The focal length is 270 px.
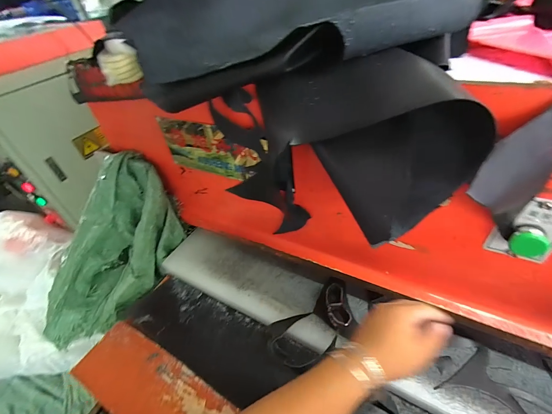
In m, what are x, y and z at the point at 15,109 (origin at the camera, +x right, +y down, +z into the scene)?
(-0.763, -0.287, 0.794)

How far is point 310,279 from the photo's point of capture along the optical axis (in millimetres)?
571

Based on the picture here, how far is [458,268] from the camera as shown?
0.411 m

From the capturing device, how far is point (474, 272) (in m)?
0.403

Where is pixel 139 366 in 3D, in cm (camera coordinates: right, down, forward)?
(-24.6, 28.8, 48.8)

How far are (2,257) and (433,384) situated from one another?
1369mm

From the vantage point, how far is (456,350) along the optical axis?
44.1cm

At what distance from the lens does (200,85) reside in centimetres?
34.8

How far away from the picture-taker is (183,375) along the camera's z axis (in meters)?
0.474

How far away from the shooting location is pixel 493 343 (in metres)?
0.448

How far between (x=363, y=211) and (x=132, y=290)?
561 millimetres

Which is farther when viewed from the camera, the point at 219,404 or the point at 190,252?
the point at 190,252

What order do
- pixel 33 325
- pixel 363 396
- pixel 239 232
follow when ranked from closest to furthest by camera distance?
pixel 363 396, pixel 239 232, pixel 33 325

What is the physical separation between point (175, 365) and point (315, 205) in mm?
381

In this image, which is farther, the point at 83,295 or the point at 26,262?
the point at 26,262

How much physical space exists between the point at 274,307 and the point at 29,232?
996 millimetres

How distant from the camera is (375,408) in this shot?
42.7 centimetres

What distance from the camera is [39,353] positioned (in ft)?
2.843

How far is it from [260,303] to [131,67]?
0.459m

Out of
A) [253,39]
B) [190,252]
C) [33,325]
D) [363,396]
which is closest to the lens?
[363,396]

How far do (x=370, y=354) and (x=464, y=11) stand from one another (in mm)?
382

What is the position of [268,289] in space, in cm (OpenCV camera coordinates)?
(-1.5, 16.6, 54.7)

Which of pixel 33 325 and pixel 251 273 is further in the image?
pixel 33 325
